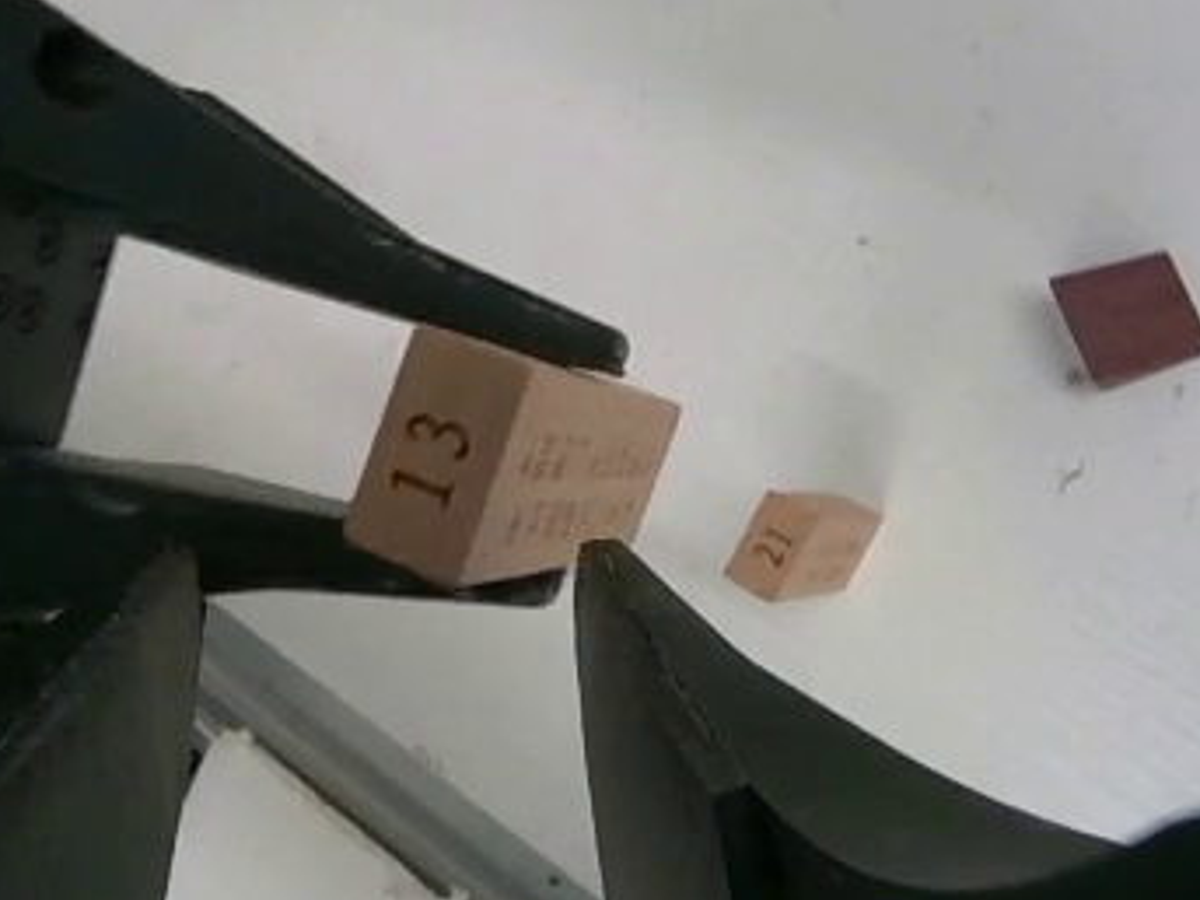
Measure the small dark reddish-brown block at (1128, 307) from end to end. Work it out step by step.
Real span ≈ 2.9 cm
Edge pixels: (1114, 265), (1150, 372)
Span in the image = √((1150 - 1114)² + (372 - 265)²) = 113 px
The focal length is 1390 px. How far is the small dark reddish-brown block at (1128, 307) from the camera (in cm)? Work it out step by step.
Distance = focal length × real span / span in the image = 1390 × 2.9 / 113 = 35.7 cm
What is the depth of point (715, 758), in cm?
8.6
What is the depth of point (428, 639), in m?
0.466
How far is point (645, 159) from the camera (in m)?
0.441
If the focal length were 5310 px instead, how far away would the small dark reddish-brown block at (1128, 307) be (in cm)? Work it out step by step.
Distance = focal length × real span / span in the image = 5310 × 2.9 / 113 = 136.3 cm
